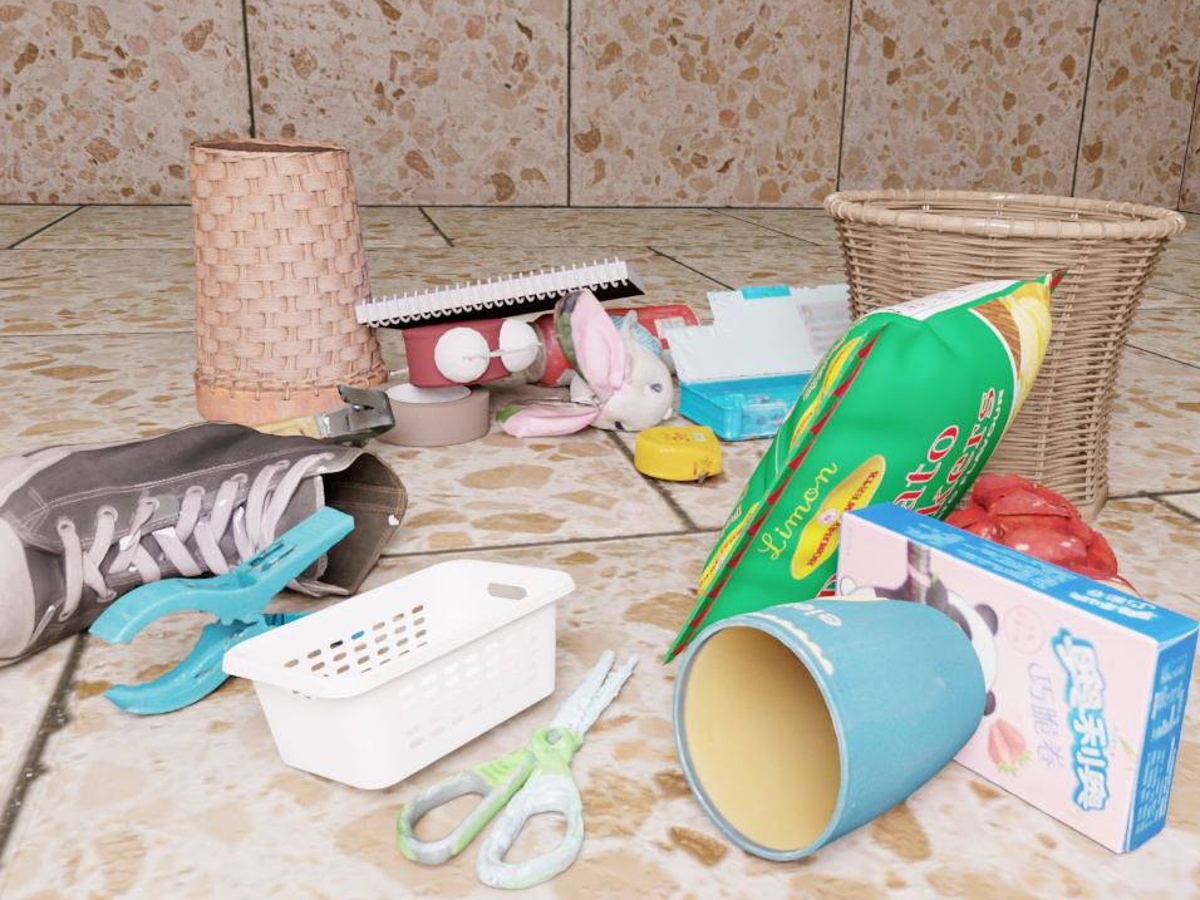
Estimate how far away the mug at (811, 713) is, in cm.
44.5
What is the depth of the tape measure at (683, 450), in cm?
80.9
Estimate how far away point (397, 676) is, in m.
0.45
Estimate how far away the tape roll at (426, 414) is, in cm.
89.8
